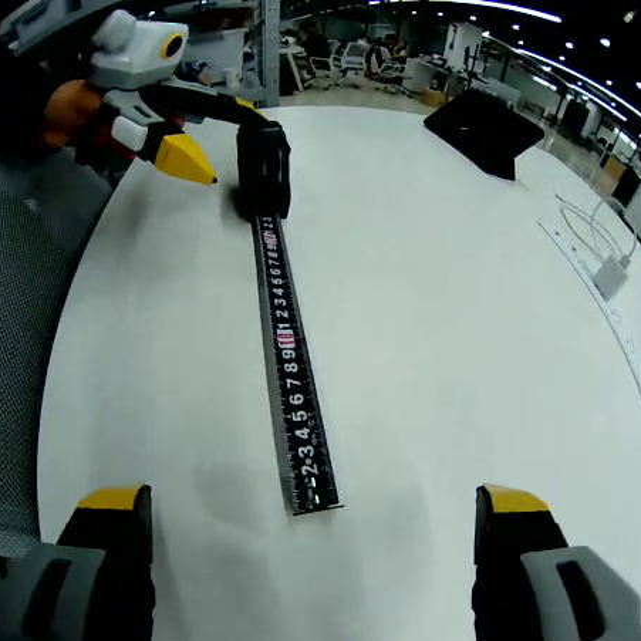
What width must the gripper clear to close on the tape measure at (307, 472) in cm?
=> About 2.7 cm, judging by the image.
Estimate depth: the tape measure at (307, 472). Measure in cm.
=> Maybe 14.3 cm.
